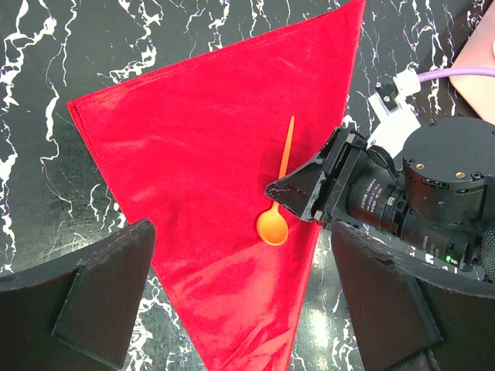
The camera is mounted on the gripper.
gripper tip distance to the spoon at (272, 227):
231 mm
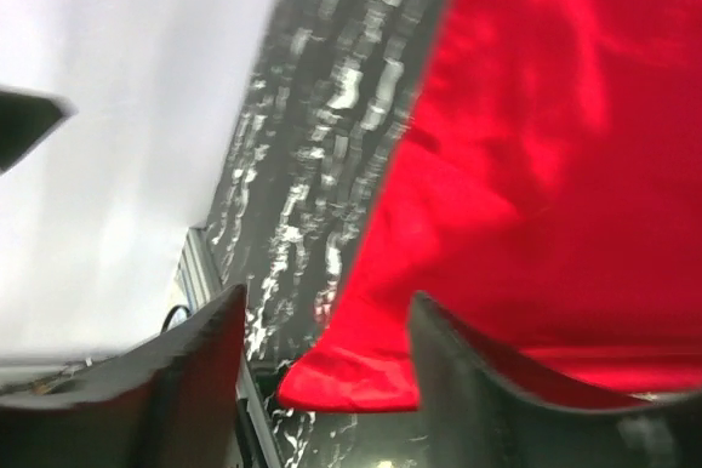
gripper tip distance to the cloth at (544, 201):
127 mm
